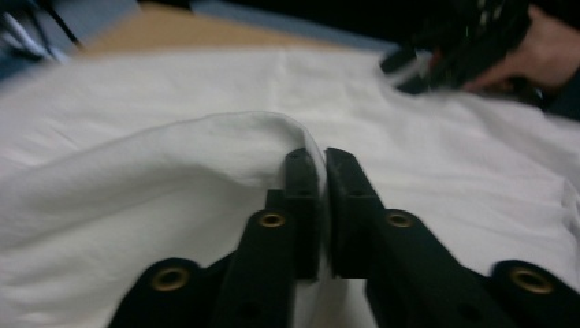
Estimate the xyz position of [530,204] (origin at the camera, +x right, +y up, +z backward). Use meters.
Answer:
(0.189, -0.032, -0.229)

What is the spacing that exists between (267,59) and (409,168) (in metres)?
0.236

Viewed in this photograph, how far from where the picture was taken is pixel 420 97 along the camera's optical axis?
0.320 metres

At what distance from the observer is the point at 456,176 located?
0.831 feet

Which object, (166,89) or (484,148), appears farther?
(166,89)

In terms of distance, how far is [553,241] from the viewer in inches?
8.39

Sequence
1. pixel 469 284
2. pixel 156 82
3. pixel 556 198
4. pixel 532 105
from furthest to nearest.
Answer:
1. pixel 156 82
2. pixel 532 105
3. pixel 556 198
4. pixel 469 284

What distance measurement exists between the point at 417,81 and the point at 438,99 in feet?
0.096

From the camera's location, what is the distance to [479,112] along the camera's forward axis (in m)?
0.293

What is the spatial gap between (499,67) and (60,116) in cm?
47.5

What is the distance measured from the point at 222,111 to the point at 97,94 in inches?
6.42

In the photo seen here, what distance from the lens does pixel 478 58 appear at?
283 mm

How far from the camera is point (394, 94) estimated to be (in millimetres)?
327

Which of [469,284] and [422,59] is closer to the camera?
[469,284]

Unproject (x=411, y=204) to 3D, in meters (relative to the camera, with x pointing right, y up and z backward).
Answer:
(0.099, -0.033, -0.239)

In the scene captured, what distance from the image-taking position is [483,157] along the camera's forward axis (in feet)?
0.856

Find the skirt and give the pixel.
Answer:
[225, 146]

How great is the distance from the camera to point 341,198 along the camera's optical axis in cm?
8.1
